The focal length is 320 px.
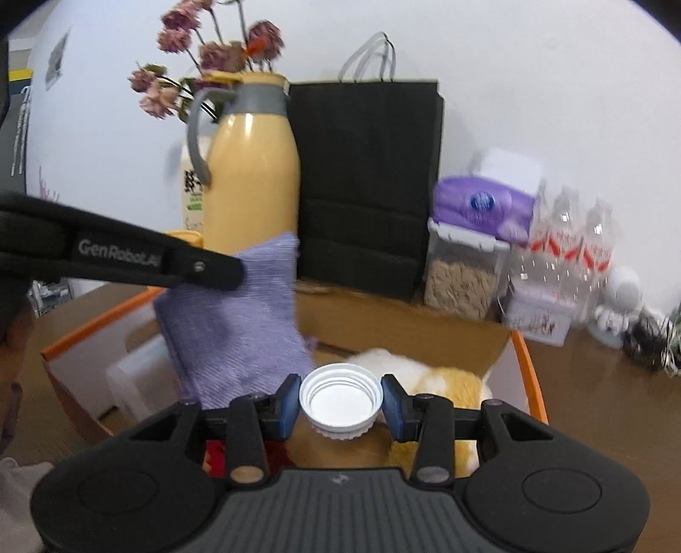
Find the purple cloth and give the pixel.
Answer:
[238,323]

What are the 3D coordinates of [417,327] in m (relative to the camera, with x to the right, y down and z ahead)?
(0.070, 0.019, 0.286)

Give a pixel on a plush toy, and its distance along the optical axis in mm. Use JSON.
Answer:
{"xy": [430, 379], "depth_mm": 211}

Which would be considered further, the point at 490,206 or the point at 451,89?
the point at 451,89

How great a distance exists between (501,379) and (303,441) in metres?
0.17

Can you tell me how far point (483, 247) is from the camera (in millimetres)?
361

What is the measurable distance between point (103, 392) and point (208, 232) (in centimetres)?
25.8

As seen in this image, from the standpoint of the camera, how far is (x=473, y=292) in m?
0.40

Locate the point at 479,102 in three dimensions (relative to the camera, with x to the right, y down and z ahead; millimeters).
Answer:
(227, -336, 403)

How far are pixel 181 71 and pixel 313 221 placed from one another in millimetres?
619

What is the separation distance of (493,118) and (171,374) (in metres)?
0.55

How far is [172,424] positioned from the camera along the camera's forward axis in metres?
0.08

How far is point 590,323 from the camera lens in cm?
43.0

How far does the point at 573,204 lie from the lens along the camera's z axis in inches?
15.29

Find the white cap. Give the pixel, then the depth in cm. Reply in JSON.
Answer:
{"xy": [339, 400], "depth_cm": 11.9}

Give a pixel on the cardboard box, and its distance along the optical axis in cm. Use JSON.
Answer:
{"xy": [404, 323], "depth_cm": 28.9}

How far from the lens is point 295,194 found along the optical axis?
0.40 m

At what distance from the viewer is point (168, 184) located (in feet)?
2.39

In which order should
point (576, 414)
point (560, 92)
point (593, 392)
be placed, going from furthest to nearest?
1. point (560, 92)
2. point (593, 392)
3. point (576, 414)

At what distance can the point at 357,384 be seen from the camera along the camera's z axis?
12.4 cm

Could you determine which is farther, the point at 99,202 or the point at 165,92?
the point at 99,202
